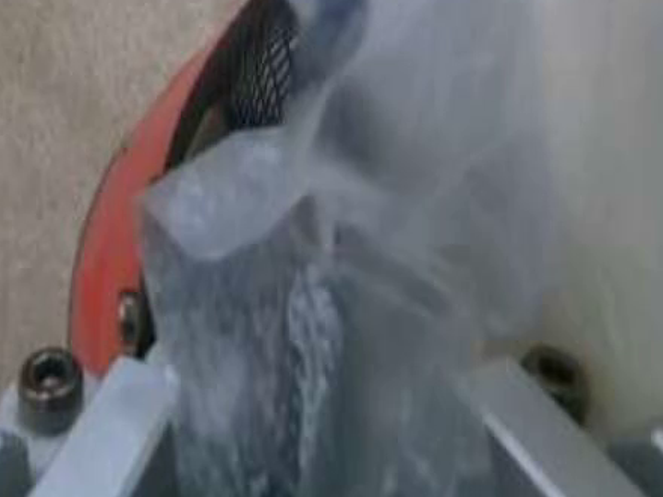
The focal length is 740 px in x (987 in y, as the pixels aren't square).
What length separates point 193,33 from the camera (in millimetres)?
627

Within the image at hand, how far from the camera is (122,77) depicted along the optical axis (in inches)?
22.71

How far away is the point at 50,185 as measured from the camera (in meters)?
0.511

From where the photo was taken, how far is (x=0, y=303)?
0.466 metres

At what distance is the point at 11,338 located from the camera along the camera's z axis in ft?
1.512

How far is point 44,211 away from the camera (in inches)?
19.79

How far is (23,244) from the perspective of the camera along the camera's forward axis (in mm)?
487
